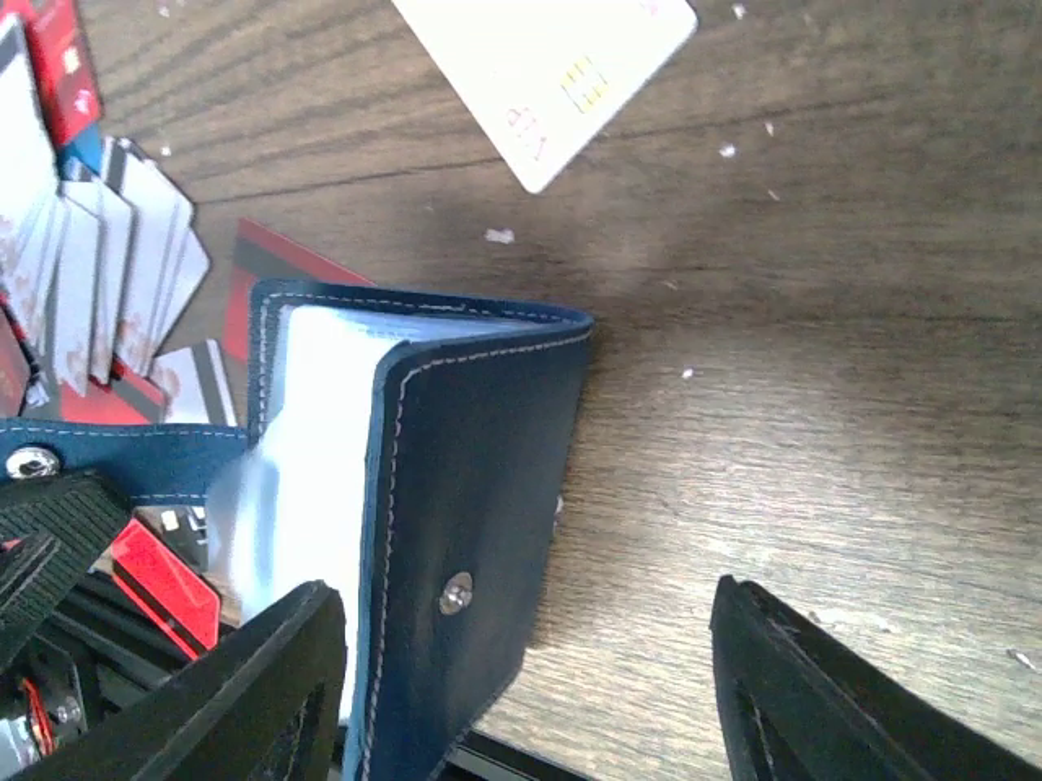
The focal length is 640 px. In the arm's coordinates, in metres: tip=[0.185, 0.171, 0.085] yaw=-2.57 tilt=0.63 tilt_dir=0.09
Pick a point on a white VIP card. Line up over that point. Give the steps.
White VIP card: pixel (541, 69)
Where the gripper would land: (687, 493)
Error right in the picture ~ -0.039 m
Error up in the picture ~ 0.102 m
Picture right, in the arm's axes = (cos(yaw), sin(yaw)) = (cos(-2.57), sin(-2.57)) = (-0.841, -0.541)
Picture up, in the arm's axes = (-sin(yaw), cos(yaw)) = (0.541, -0.841)
Move = error right * picture right + error up * picture up = -0.039 * (-0.841, -0.541) + 0.102 * (0.541, -0.841) = (0.088, -0.065) m
New position = tip + move = (0.185, 0.171) + (0.088, -0.065) = (0.273, 0.106) m
Distance to move = sqrt(0.088**2 + (-0.065)**2) = 0.109 m
Lined up already (within 0.02 m)? 0.109 >= 0.02, so no
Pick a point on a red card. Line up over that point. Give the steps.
Red card: pixel (67, 85)
Where the gripper would land: (687, 493)
Error right in the picture ~ -0.274 m
Error up in the picture ~ 0.136 m
Picture right, in the arm's axes = (cos(yaw), sin(yaw)) = (cos(-2.57), sin(-2.57)) = (-0.841, -0.541)
Picture up, in the arm's axes = (-sin(yaw), cos(yaw)) = (0.541, -0.841)
Move = error right * picture right + error up * picture up = -0.274 * (-0.841, -0.541) + 0.136 * (0.541, -0.841) = (0.304, 0.034) m
New position = tip + move = (0.185, 0.171) + (0.304, 0.034) = (0.489, 0.205) m
Distance to move = sqrt(0.304**2 + 0.034**2) = 0.306 m
Lined up already (within 0.02 m)? 0.306 >= 0.02, so no
